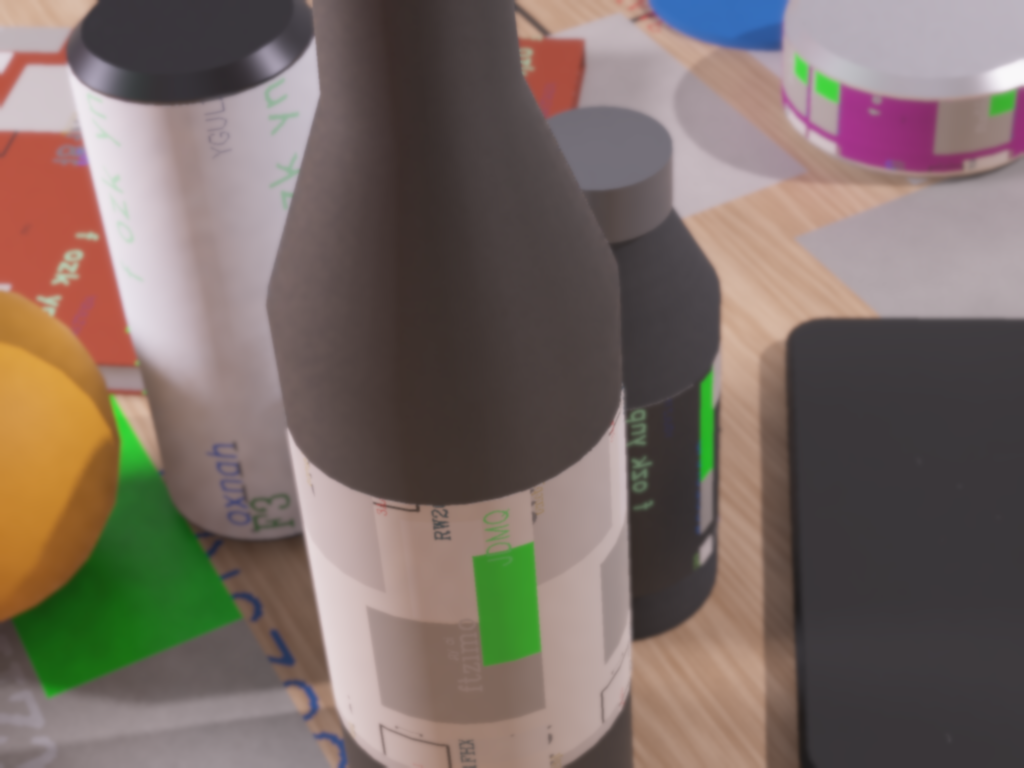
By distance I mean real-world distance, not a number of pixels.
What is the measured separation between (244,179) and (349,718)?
0.115 meters

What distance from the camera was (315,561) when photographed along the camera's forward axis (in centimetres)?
35.9

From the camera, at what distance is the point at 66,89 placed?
630mm

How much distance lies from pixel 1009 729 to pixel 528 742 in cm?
11.4

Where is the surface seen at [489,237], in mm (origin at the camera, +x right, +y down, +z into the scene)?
(-3, -23, 304)

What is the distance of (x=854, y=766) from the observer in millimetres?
414

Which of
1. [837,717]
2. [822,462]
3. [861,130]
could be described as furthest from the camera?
[861,130]

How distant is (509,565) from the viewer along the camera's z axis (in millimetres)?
338

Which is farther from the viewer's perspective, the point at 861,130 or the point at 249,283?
the point at 861,130

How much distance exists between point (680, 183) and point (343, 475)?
28.2 centimetres

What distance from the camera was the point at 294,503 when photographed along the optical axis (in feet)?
1.556

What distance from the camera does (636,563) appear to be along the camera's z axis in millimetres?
437

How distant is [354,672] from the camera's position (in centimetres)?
36.8

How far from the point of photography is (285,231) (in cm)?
32.3

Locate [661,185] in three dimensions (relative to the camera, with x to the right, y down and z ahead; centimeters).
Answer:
(3.0, -3.9, 39.0)

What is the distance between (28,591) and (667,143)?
176mm

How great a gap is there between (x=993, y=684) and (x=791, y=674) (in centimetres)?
4.5

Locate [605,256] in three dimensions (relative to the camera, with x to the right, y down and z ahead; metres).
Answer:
(0.016, -0.021, 0.328)

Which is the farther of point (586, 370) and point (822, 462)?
point (822, 462)

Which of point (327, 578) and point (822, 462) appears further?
point (822, 462)

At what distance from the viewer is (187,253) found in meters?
0.424

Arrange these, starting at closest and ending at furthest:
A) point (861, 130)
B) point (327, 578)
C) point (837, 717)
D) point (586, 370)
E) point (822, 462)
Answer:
point (586, 370)
point (327, 578)
point (837, 717)
point (822, 462)
point (861, 130)

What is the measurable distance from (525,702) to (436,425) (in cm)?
7.1
